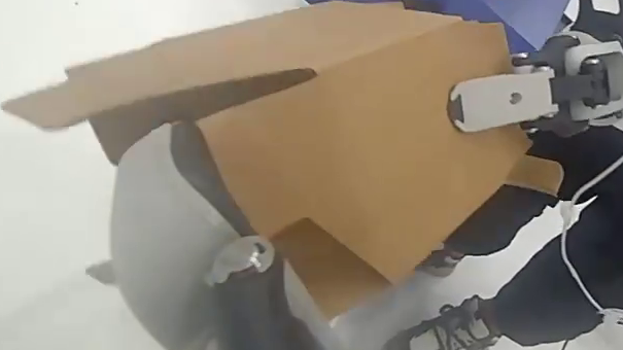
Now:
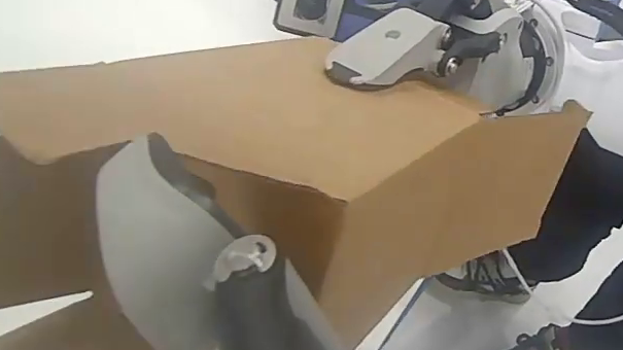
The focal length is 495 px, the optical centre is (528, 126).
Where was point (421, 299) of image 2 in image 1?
hidden
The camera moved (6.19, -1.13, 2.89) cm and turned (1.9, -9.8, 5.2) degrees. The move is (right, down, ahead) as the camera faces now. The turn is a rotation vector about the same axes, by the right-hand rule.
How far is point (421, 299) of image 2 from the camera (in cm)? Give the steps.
In image 1: hidden, so can't triangulate
Depth by eye ≈ 120.7 cm
